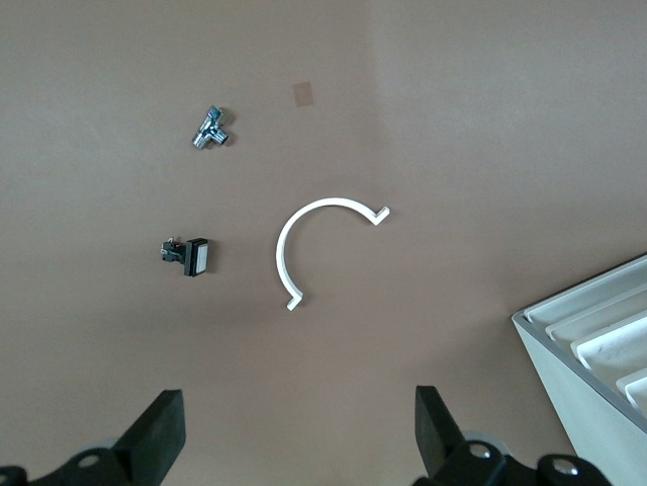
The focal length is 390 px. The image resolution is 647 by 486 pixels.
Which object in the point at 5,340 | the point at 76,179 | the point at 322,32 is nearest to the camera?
the point at 322,32

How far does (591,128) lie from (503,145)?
0.117 meters

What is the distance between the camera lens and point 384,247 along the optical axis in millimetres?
561

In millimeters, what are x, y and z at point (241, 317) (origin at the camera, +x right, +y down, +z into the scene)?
(-129, 105, 589)

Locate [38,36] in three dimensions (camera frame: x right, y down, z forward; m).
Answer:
(-0.387, -0.283, 0.524)

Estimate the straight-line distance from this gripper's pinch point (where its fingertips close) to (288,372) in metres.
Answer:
0.459

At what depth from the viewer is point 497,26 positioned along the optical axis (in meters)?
0.502

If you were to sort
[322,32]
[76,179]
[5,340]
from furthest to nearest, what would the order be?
[5,340] > [76,179] > [322,32]

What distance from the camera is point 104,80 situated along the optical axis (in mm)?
532

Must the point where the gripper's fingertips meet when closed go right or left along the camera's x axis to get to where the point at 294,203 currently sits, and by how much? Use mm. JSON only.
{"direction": "left", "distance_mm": 35}

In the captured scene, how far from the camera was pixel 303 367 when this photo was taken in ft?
1.968

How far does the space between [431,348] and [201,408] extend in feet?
1.219

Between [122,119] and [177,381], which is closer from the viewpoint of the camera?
[122,119]

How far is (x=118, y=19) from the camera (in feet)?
1.696

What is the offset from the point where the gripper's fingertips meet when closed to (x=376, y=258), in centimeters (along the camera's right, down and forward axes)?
(8.2, -4.6, 40.0)

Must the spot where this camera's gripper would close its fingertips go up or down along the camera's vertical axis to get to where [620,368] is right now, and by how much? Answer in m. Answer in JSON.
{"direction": "down", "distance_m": 0.065}

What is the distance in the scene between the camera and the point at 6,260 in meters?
0.587

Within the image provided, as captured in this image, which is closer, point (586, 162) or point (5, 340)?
point (586, 162)

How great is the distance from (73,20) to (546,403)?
0.869 metres

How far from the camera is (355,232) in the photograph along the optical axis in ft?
1.833

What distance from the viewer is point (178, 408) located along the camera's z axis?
0.146 metres

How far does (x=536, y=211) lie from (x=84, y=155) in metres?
0.642

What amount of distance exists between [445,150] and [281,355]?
38.2 cm

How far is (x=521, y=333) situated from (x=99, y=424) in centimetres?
67.4

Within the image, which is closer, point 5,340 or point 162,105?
point 162,105

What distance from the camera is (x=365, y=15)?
1.657ft

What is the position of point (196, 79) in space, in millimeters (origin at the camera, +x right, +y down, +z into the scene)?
(-176, -227, 528)
